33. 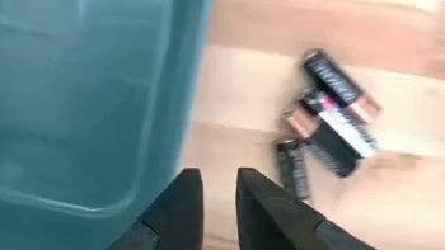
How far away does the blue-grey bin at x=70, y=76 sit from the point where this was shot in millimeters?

Estimated at 220 millimetres.

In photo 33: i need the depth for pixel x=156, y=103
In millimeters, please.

Roughly 225 millimetres.

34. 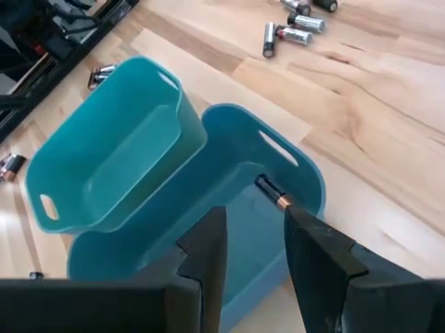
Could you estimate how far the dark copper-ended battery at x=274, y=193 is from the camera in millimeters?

Around 277 millimetres.

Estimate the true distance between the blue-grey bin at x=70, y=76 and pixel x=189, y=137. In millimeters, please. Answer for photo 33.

The distance is about 74 millimetres.

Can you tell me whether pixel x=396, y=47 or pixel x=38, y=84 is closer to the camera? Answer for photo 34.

I'd say pixel x=396, y=47.

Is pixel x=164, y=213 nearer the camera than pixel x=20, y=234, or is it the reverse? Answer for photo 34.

Pixel x=164, y=213, I think.

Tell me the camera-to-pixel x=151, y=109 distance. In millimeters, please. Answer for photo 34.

418 millimetres.

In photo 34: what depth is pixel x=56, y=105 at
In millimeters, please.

About 582 millimetres.

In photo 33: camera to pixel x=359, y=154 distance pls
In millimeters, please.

234 millimetres.

